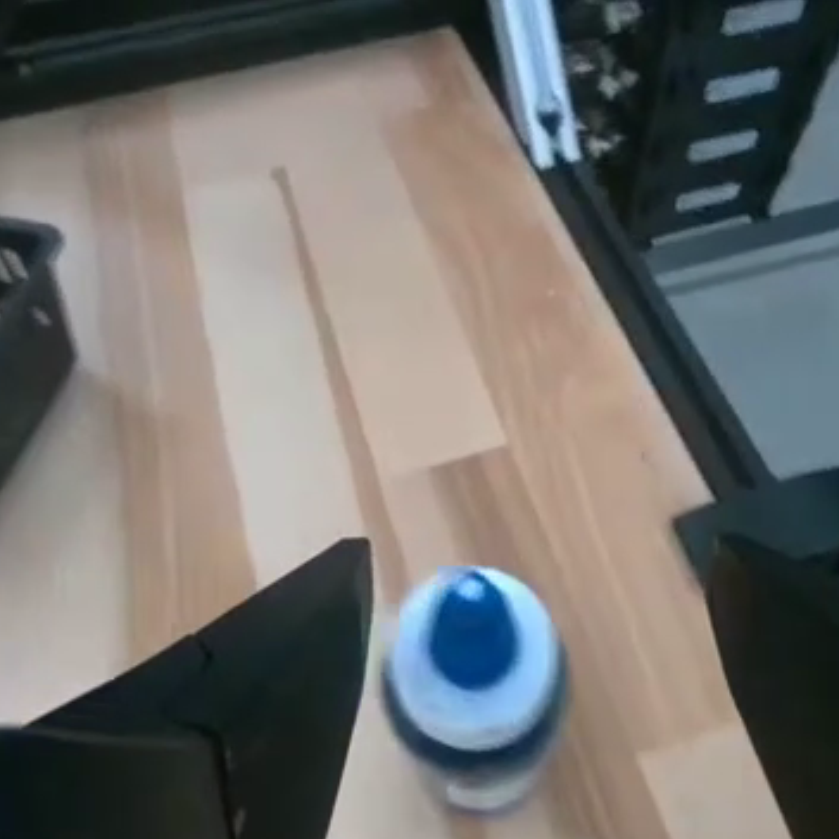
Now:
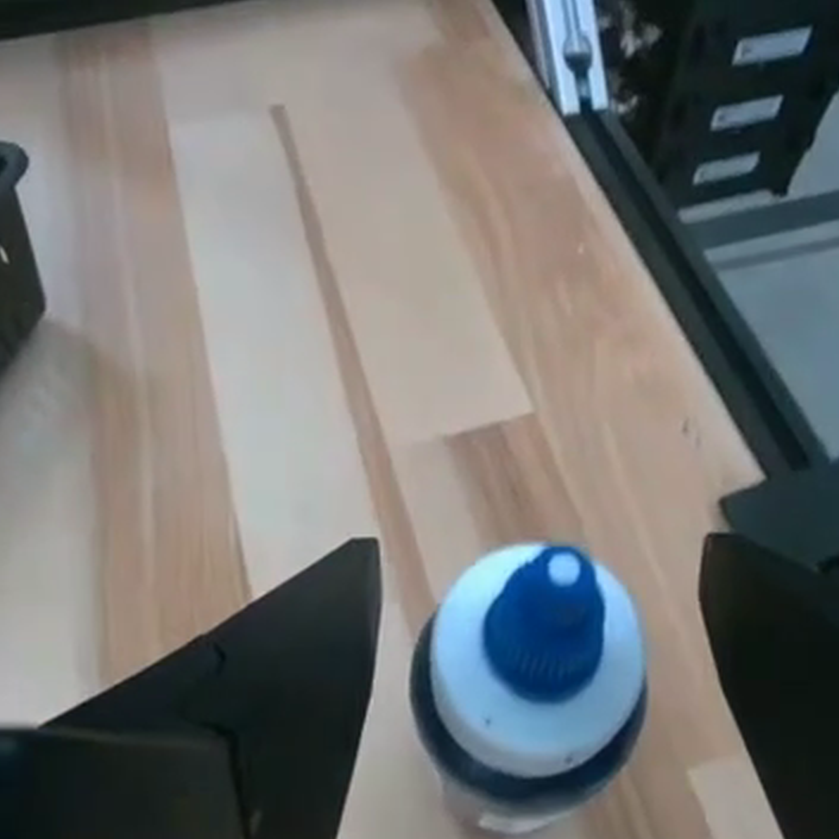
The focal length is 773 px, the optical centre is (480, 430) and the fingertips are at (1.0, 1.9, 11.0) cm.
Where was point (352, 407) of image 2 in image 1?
[348, 444]
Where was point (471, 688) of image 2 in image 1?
[419, 681]
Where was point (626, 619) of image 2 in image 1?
[538, 622]
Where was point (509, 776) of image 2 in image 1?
[457, 750]
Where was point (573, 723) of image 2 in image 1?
[502, 705]
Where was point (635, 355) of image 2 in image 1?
[600, 391]
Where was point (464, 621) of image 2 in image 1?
[411, 630]
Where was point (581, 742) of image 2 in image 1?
[509, 720]
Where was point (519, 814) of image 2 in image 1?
[474, 786]
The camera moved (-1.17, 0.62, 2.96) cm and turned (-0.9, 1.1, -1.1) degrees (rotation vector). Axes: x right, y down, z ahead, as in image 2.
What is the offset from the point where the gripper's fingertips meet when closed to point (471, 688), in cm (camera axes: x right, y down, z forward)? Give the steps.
In image 1: (419, 681)
Lens distortion: small
Corrected for the turn = (419, 681) rotated by (0.9, -1.1, 1.1) degrees = (400, 667)
Shift in x = 400 − 471 = -71 px
Pixels from centre = 400 − 480 = -80 px
Depth = (focal length × move right − pixels from centre × move ahead) / shift = (773 × (-1.17) − (-80) × 2.96) / (-71) = (-904.41 − (-236.8)) / (-71) = -667.61 / (-71) = 9.4 cm
Right of the camera = (x − centre x) × depth / focal length = (471 − 480) × 9.4 / 773 = -0.1 cm
Down from the camera = (y − centre y) × depth / focal length = (688 − 430) × 9.4 / 773 = 3.1 cm
From the fingertips = (right, down, depth) − fingertips = (-0.1, 3.1, 9.4) − (1.0, 1.9, 11.0) = (-1.1, 1.2, -1.6) cm
Would closing now pinch that exact spot? yes
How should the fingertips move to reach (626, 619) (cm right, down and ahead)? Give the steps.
In image 1: (538, 622)
Lens distortion: small
Corrected for the turn = (538, 622) rotated by (0.9, -1.1, 1.1) degrees = (519, 610)
Shift in x = 519 − 626 = -107 px
Pixels from centre = 519 − 480 = 39 px
Depth = (focal length × move right − pixels from centre × move ahead) / shift = (773 × (-1.17) − 39 × 2.96) / (-107) = (-904.41 − 115.44) / (-107) = -1019.85 / (-107) = 9.5 cm
Right of the camera = (x − centre x) × depth / focal length = (626 − 480) × 9.5 / 773 = 1.8 cm
Down from the camera = (y − centre y) × depth / focal length = (619 − 430) × 9.5 / 773 = 2.3 cm
From the fingertips = (right, down, depth) − fingertips = (1.8, 2.3, 9.5) − (1.0, 1.9, 11.0) = (0.8, 0.4, -1.5) cm
Would closing now pinch that exact spot? yes
